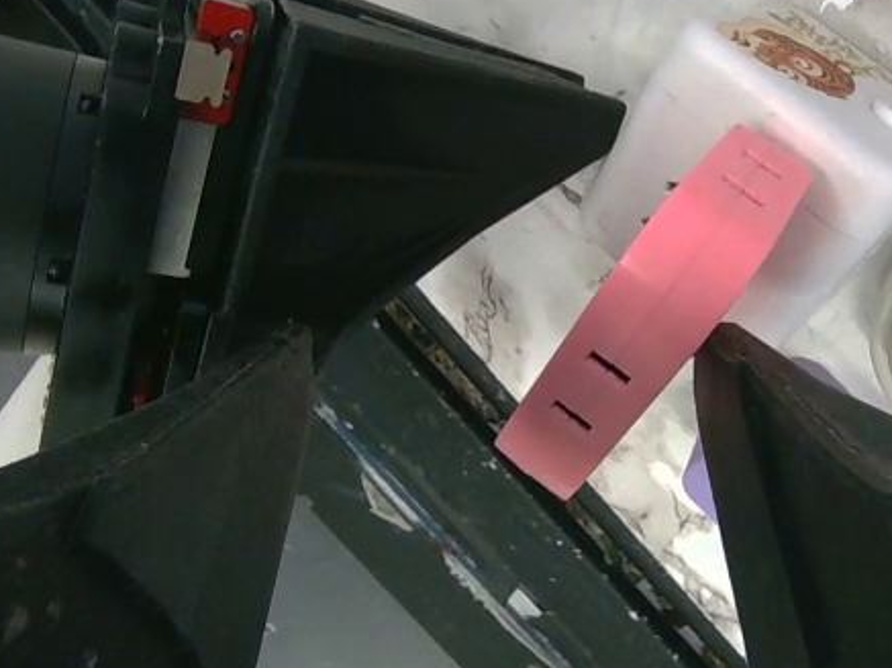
**Question:** Suppose a half-photo thumbnail must exclude the pink socket block at [692, 260]. Which half, right or left, should it show?
**Answer:** left

**Question:** Holding the gripper still, which way must the white cube socket be shifted, left or right as the camera sees it, to end up at the gripper?
**Answer:** left

**Question:** Gripper yanks the white cube socket sideways, camera view: which way does it go, right or left?
**Answer:** left

